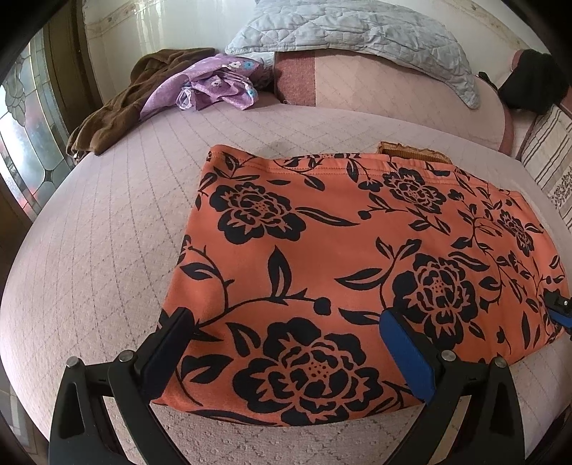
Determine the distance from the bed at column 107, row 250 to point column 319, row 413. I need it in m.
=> roughly 0.250 m
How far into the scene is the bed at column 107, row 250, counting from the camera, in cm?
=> roughly 18.7 cm
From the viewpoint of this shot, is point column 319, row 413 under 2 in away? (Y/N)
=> N
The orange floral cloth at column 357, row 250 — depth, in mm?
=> roughly 153 mm
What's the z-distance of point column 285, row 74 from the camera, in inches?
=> roughly 16.6 in
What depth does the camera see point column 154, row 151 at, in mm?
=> roughly 313 mm
